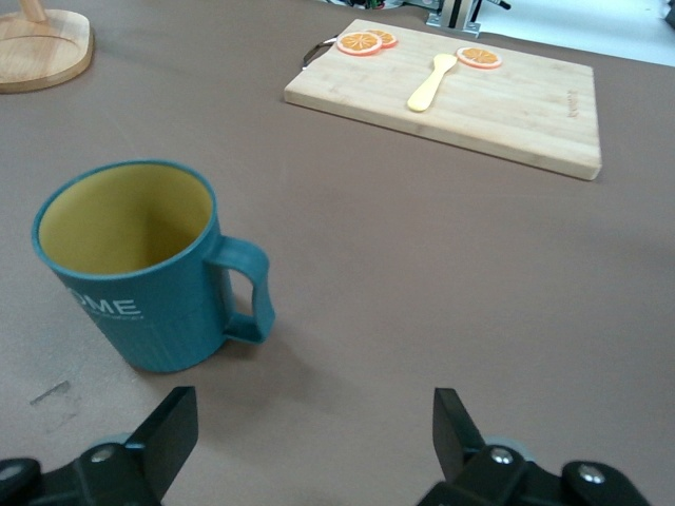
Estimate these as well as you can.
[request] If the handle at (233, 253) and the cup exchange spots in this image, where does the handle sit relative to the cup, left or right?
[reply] left
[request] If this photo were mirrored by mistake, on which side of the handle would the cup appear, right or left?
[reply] right
